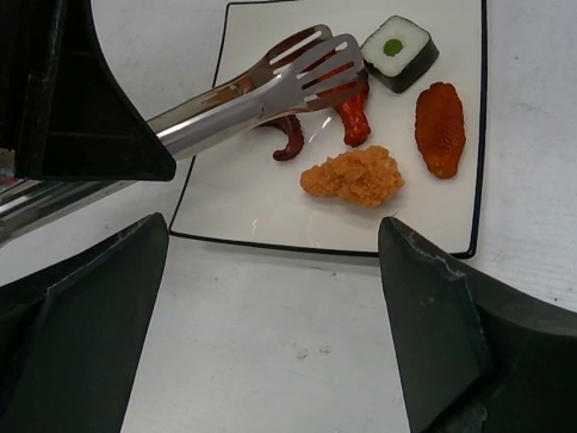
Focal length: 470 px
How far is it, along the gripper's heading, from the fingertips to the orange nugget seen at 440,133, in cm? 12.5 centimeters more.
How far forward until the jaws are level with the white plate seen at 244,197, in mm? 126 millimeters forward.
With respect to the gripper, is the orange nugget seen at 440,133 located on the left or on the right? Right for the orange nugget seen at 440,133.
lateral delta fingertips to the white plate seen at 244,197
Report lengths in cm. About 2.9 centimeters to the left.
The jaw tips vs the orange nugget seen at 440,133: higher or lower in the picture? In the picture, the jaw tips appear lower than the orange nugget seen at 440,133.
